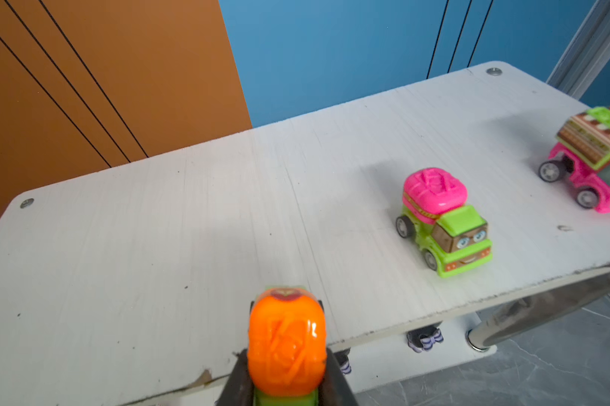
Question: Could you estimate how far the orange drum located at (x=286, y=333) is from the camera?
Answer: The depth is 2.9 in.

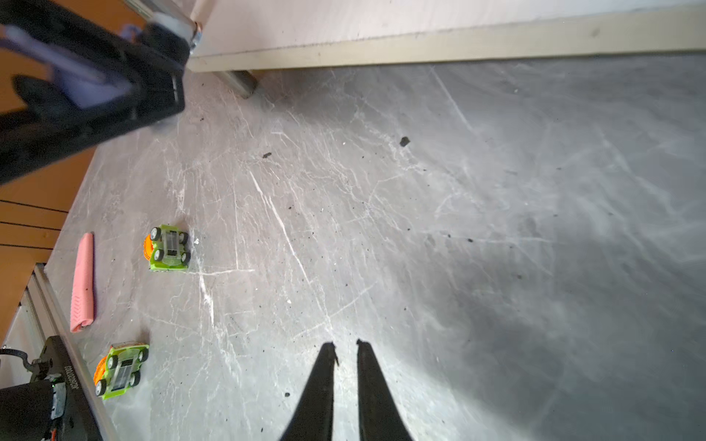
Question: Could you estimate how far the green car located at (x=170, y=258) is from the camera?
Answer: The depth is 9.6 in.

